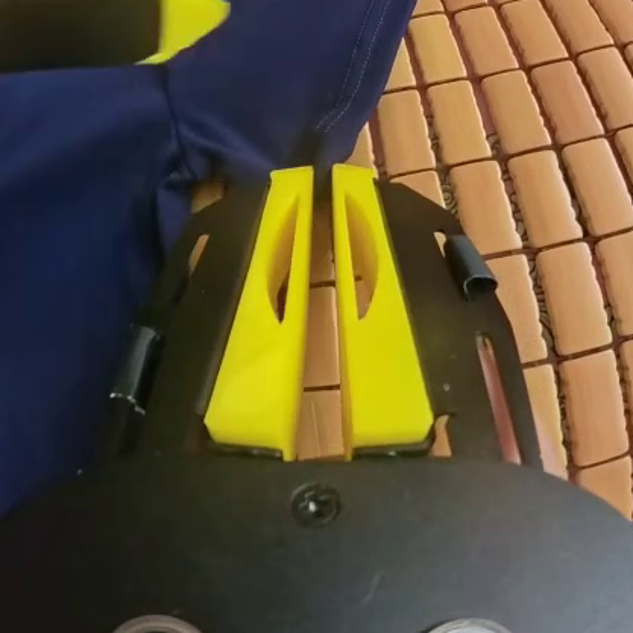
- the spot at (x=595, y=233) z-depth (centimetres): 14
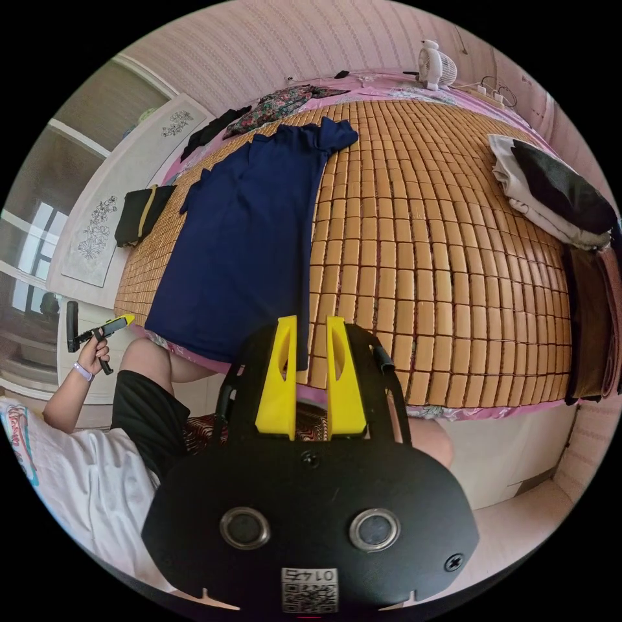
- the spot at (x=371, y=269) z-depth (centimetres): 23
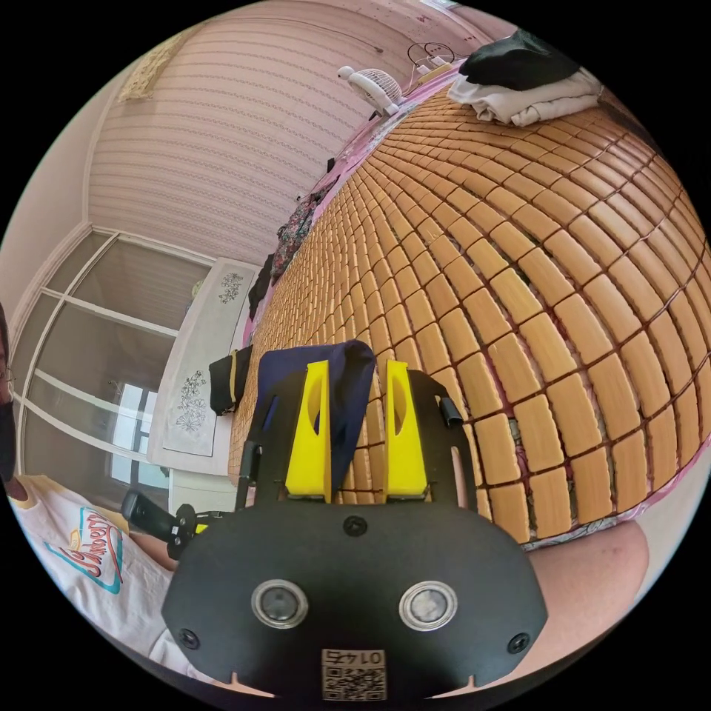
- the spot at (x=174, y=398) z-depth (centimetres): 110
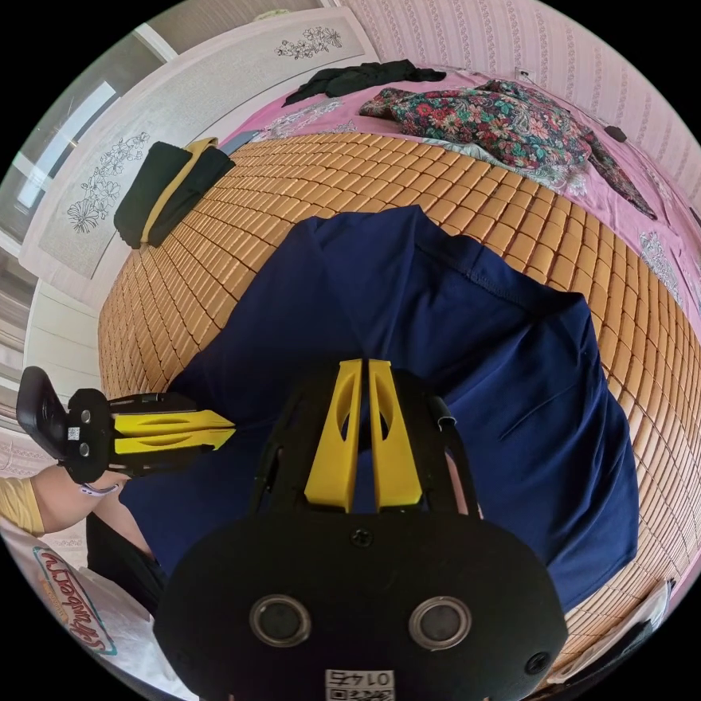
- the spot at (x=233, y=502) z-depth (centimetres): 18
